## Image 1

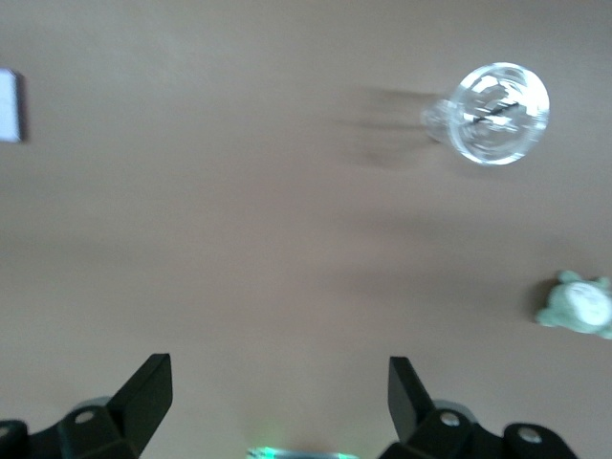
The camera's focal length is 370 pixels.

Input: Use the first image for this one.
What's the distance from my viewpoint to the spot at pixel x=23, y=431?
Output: roughly 10.8 cm
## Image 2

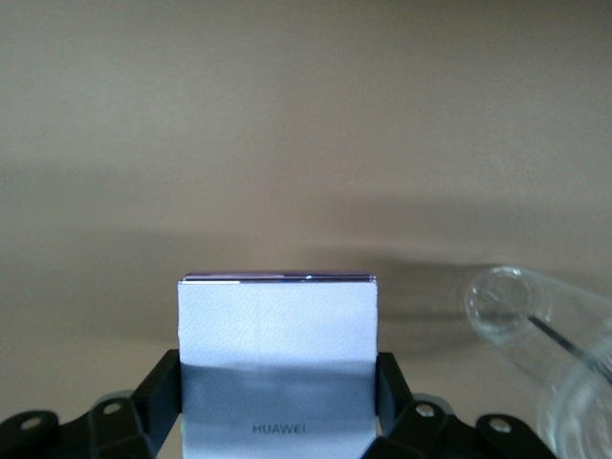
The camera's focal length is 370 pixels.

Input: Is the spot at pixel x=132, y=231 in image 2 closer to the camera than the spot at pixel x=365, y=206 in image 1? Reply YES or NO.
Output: YES
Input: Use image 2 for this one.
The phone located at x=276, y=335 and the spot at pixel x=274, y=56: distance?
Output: roughly 20.4 cm
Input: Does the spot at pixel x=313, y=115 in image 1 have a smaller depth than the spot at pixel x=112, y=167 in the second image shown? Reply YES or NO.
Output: NO
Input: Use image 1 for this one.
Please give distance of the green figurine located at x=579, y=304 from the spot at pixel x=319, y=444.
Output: roughly 47.4 cm
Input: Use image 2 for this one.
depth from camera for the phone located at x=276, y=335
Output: roughly 13.9 cm
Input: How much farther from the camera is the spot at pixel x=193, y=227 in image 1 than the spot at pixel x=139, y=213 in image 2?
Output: 24.8 cm
